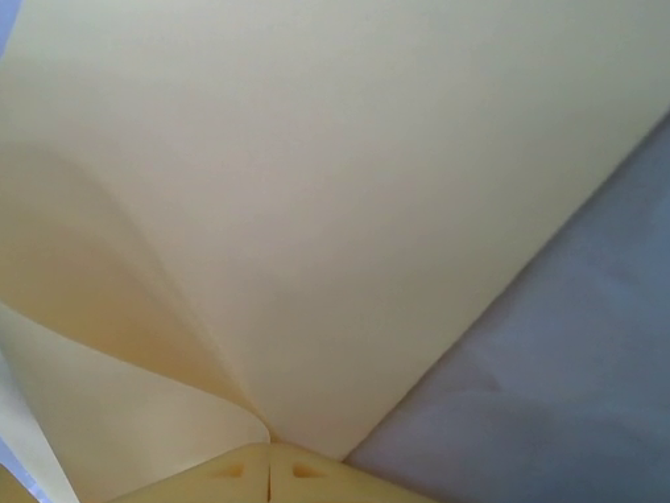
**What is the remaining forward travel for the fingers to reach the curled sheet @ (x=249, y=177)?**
Looks like 5 mm.

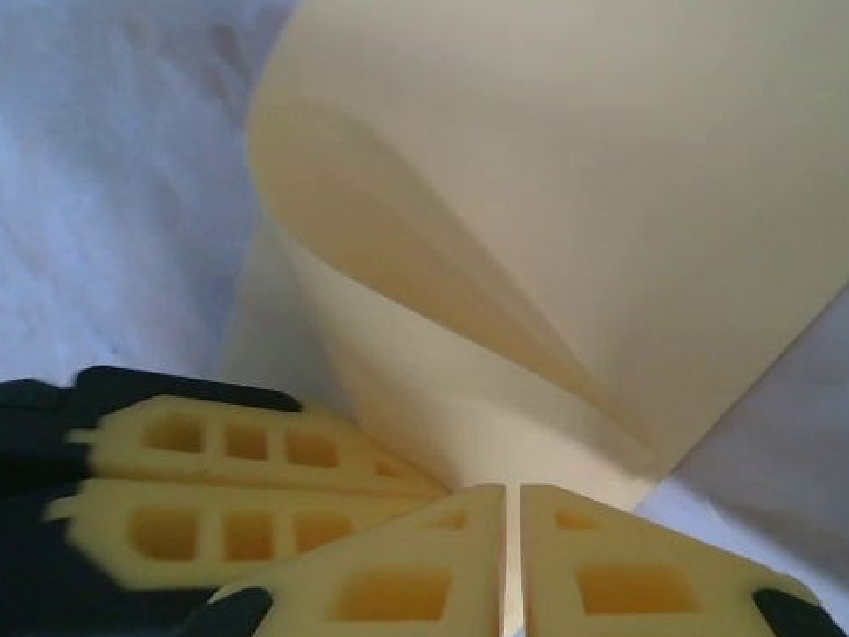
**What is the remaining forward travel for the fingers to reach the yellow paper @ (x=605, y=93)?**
Looks like 22 mm.

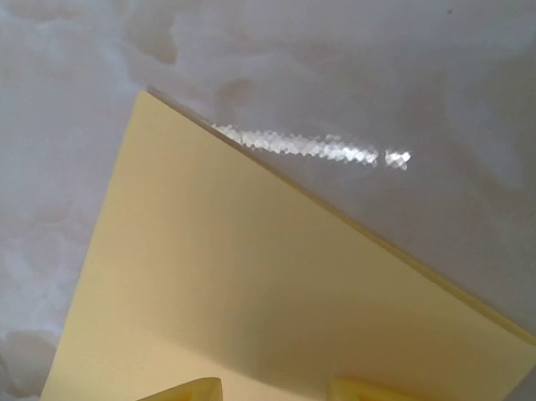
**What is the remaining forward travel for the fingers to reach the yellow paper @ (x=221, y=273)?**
Looks like 15 mm.

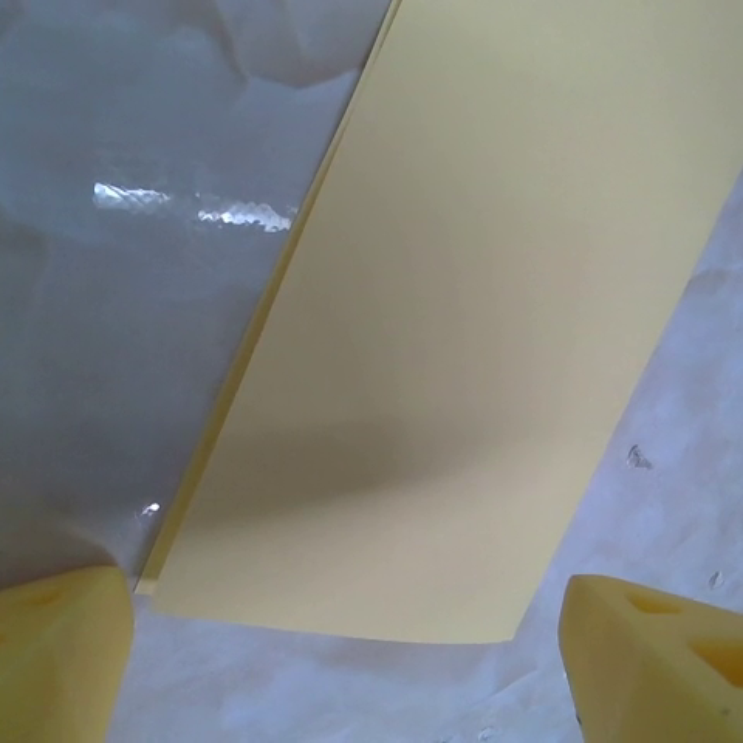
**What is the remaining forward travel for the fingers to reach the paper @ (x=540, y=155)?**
Looks like 48 mm.

